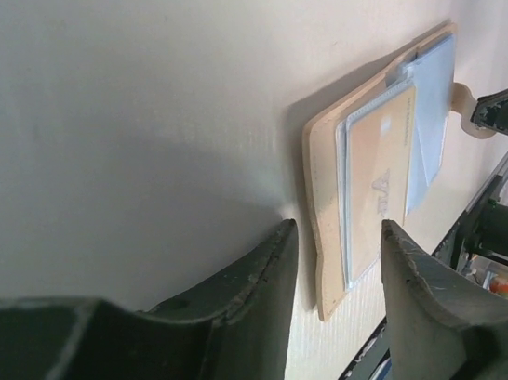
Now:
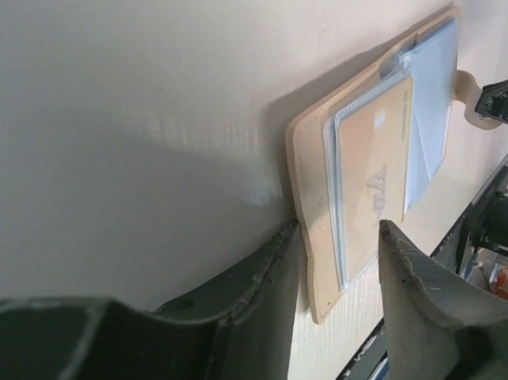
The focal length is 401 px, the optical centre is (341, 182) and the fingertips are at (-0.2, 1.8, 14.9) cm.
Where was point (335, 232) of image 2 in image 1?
[342, 231]
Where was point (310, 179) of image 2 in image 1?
[322, 179]
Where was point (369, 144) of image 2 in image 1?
[376, 148]
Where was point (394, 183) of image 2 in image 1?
[396, 187]
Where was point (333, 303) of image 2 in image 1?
[338, 301]
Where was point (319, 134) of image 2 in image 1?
[332, 136]
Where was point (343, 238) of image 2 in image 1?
[349, 237]
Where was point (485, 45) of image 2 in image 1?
[479, 58]
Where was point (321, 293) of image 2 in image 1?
[328, 290]
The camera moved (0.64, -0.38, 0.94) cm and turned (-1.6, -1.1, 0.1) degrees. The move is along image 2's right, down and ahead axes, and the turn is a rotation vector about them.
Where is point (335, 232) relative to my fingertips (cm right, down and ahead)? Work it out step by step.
Same point in image 1: (342, 231)
Lens distortion: small
Corrected for the turn = (342, 231) rotated by (1.6, 1.1, -0.1) degrees = (350, 220)
Shift in x = 350 - 335 = 15 px
Pixels from centre = 350 - 341 = 9 px
Depth = (focal length × move right - pixels from centre × move ahead) / shift = (401 × 0.64 - 9 × 0.94) / 15 = (256.64 - 8.46) / 15 = 248.18 / 15 = 16.5 cm
Right of the camera = (x - centre x) × depth / focal length = (335 - 341) × 16.5 / 401 = -0.2 cm
Down from the camera = (y - centre y) × depth / focal length = (232 - 182) × 16.5 / 401 = 2.1 cm
From the fingertips = (right, down, depth) - fingertips = (-0.2, 2.1, 16.5) - (-0.2, 1.8, 14.9) = (0.0, 0.3, 1.6) cm
Between the fingers? maybe
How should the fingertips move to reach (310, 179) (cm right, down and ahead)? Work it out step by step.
Same point in image 1: (322, 179)
Lens distortion: small
Corrected for the turn = (322, 179) rotated by (1.6, 1.1, -0.1) degrees = (330, 168)
Shift in x = 330 - 310 = 20 px
Pixels from centre = 330 - 341 = -11 px
Depth = (focal length × move right - pixels from centre × move ahead) / shift = (401 × 0.64 - (-11) × 0.94) / 20 = (256.64 - (-10.34)) / 20 = 266.98 / 20 = 13.3 cm
Right of the camera = (x - centre x) × depth / focal length = (310 - 341) × 13.3 / 401 = -1.0 cm
Down from the camera = (y - centre y) × depth / focal length = (179 - 182) × 13.3 / 401 = -0.1 cm
From the fingertips = (right, down, depth) - fingertips = (-1.0, -0.1, 13.3) - (-0.2, 1.8, 14.9) = (-0.8, -1.9, -1.6) cm
Between the fingers? no
